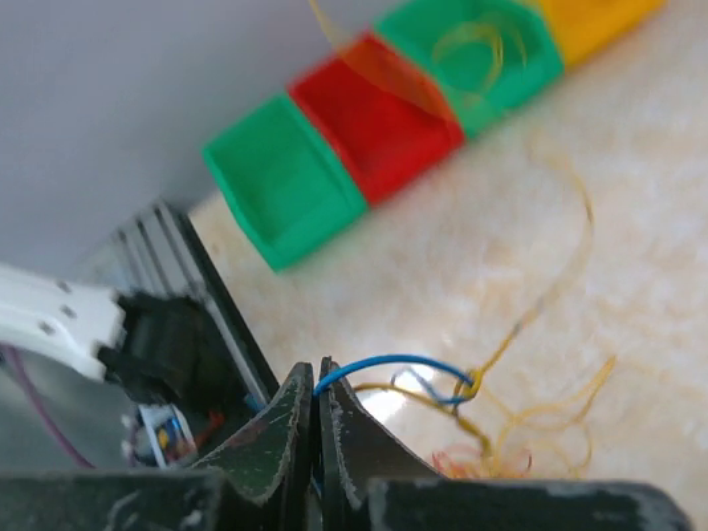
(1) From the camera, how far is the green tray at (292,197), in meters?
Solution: Looks like 0.623 m.
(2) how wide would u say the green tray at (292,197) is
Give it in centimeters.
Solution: Just about 11.8 cm.
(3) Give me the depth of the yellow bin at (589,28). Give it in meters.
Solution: It's about 0.514 m away.
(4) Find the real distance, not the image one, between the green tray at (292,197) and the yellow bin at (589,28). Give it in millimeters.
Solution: Roughly 356 mm in a straight line.
